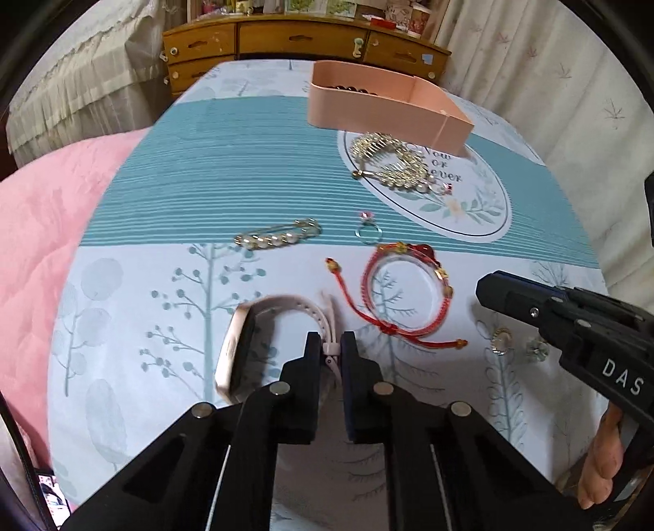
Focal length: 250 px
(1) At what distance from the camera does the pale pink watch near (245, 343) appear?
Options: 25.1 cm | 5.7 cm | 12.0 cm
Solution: 12.0 cm
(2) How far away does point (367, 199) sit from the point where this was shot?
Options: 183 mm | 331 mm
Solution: 183 mm
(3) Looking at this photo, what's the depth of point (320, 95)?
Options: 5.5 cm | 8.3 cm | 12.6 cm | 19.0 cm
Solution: 19.0 cm
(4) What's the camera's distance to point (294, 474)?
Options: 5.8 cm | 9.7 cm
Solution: 9.7 cm
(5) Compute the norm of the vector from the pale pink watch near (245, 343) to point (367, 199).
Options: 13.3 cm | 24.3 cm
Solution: 13.3 cm
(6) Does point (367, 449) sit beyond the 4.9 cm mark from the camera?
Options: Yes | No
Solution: Yes
